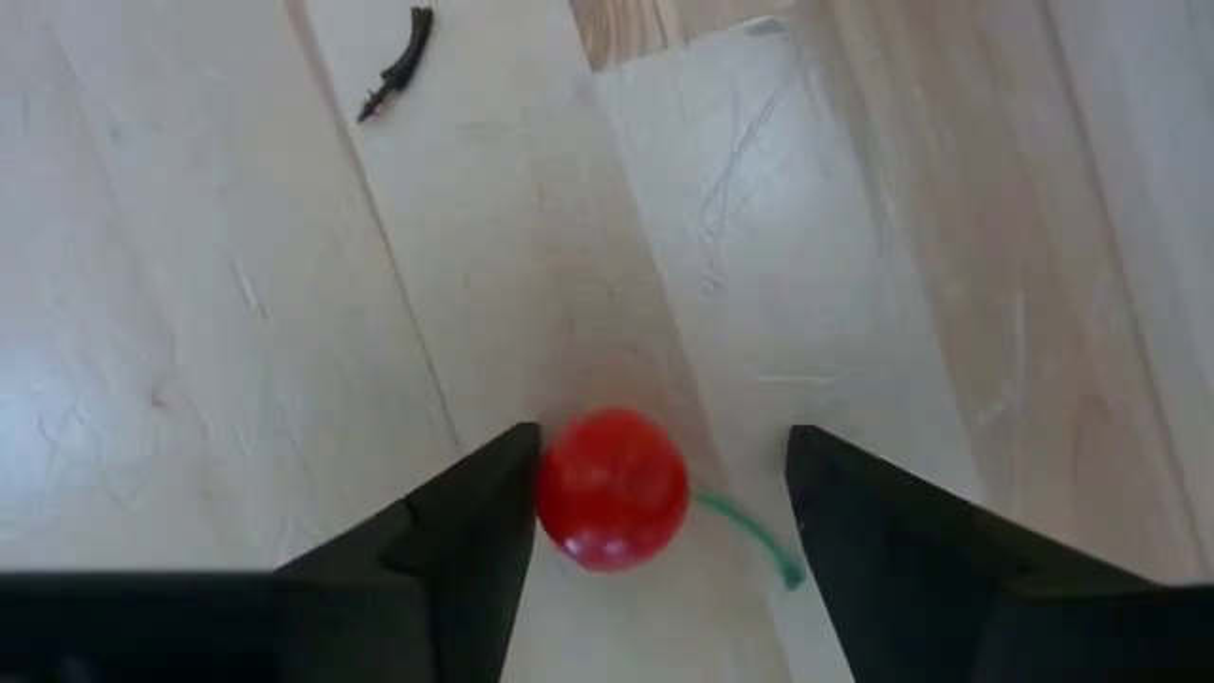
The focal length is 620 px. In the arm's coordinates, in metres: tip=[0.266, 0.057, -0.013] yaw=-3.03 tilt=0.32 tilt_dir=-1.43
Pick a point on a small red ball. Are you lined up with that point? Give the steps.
Small red ball: at (613, 494)
Where the gripper would land: (668, 448)
Gap right in the image ≈ -0.010 m
Gap up in the image ≈ -0.004 m
Image right, in the arm's axes = (cos(yaw), sin(yaw)) = (cos(-3.03), sin(-3.03)) = (-0.994, -0.111)
Image up, in the arm's axes = (-sin(yaw), cos(yaw)) = (0.111, -0.994)
Move = gap right * image right + gap up * image up = -0.010 * (-0.994, -0.111) + (-0.004) * (0.111, -0.994) = (0.009, 0.005) m
Goal = tip + move = (0.266, 0.057) + (0.009, 0.005) = (0.275, 0.062) m
Distance to move = sqrt(0.009^2 + 0.005^2) = 0.010 m
Lined up (within 0.02 m)? 0.010 < 0.02, so yes
